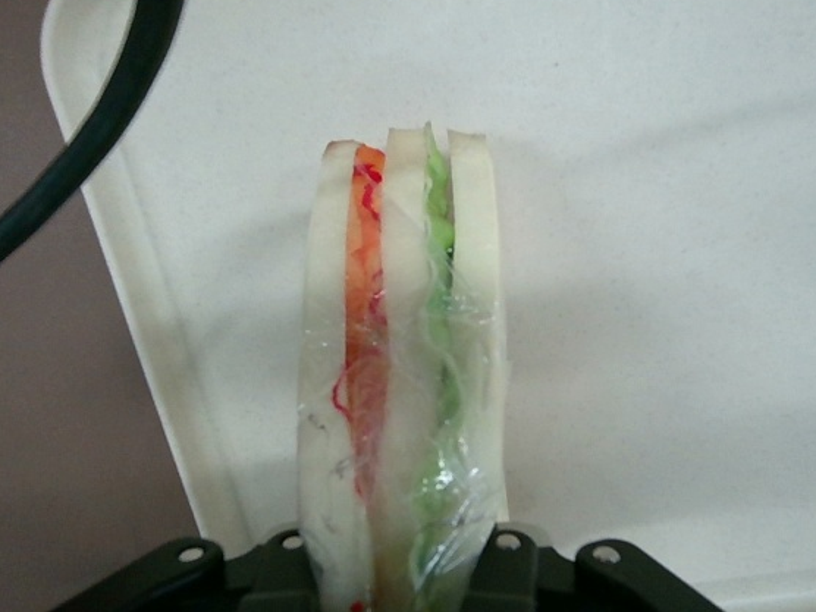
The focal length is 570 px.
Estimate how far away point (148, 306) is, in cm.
20.0
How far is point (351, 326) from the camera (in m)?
0.116
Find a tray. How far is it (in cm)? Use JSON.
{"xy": [694, 217], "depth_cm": 18.1}
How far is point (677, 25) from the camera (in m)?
0.169
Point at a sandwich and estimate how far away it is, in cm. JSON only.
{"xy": [405, 395], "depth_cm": 11.1}
